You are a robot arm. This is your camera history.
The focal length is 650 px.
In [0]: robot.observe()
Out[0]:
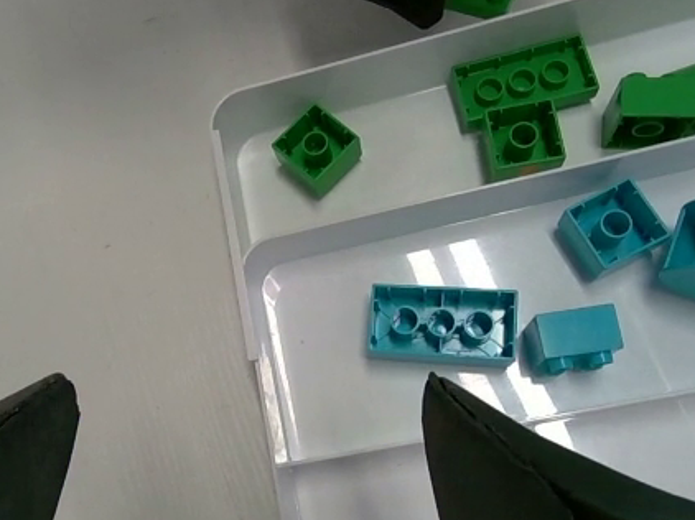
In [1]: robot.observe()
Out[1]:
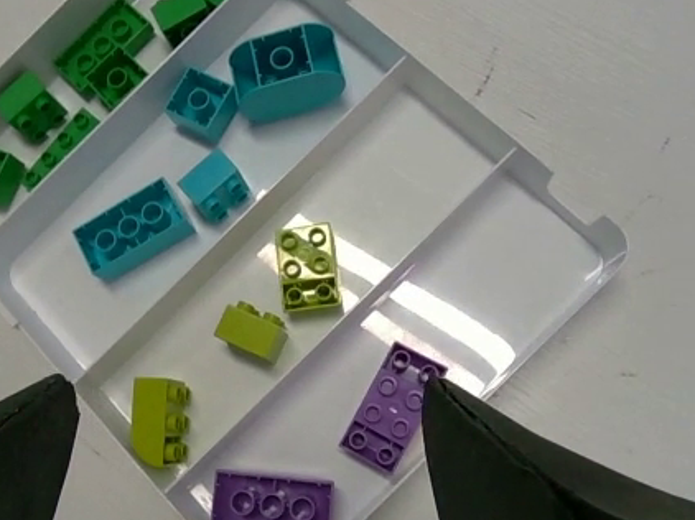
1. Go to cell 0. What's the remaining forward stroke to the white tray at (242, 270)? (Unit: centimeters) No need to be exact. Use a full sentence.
Measured along the approach axis, the fingertips are short of the white tray at (242, 270) by 12 cm.
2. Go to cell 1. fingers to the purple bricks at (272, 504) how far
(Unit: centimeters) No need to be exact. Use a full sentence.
The distance from the fingertips to the purple bricks at (272, 504) is 21 cm.
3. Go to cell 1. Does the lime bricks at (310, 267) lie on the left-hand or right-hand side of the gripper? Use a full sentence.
To line up with the lime bricks at (310, 267), the gripper must shift right.
